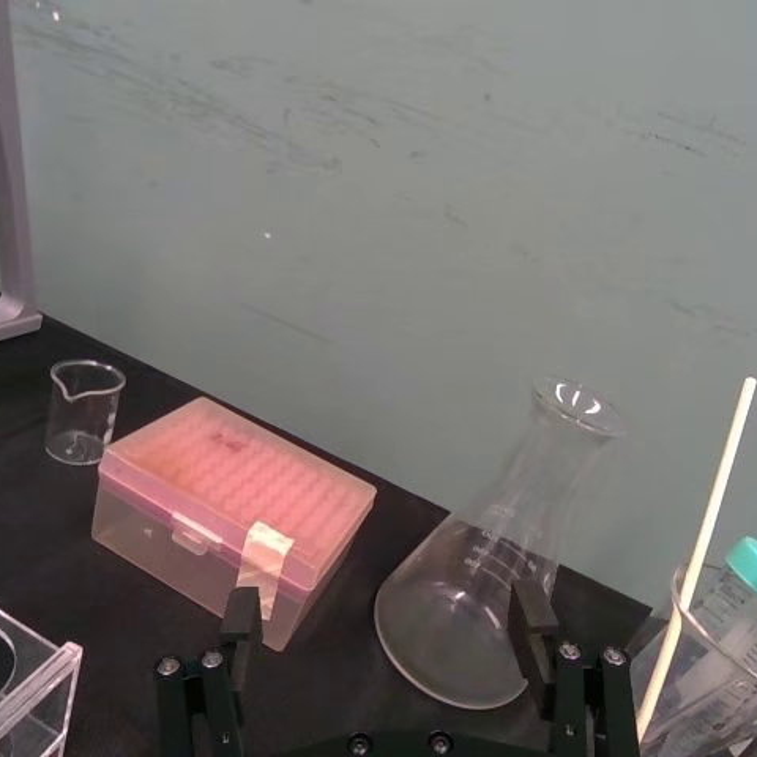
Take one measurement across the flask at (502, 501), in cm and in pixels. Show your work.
Real size ≈ 15.3 cm
Edge pixels: (431, 696), (547, 383)
Size in pixels = sqrt((547 - 431)^2 + (696 - 383)^2) = 334 px
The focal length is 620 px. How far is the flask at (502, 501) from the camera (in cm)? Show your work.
Depth = focal length * real size / size in pixels = 620 * 15.3 / 334 = 28.4 cm
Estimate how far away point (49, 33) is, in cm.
69.6
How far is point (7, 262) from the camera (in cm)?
42.6
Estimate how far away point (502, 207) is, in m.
0.601
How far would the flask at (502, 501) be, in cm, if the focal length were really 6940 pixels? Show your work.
Depth = focal length * real size / size in pixels = 6940 * 15.3 / 334 = 317.9 cm
